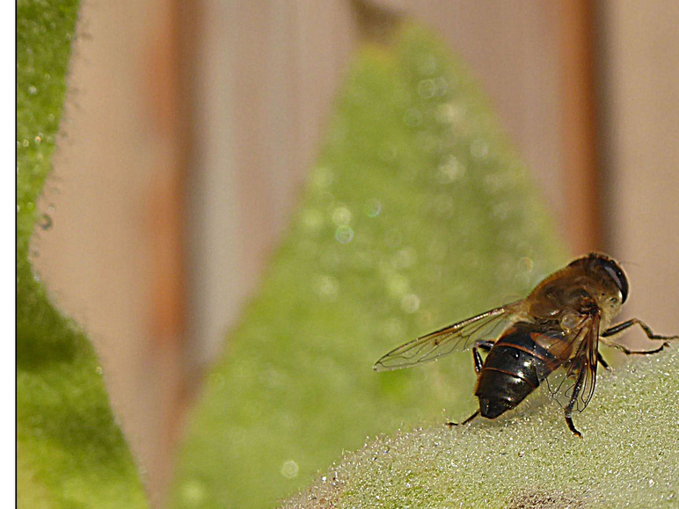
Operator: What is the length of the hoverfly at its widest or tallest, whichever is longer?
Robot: Maybe 0.018 m.
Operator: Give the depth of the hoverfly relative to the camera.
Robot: Around 0.085 m.
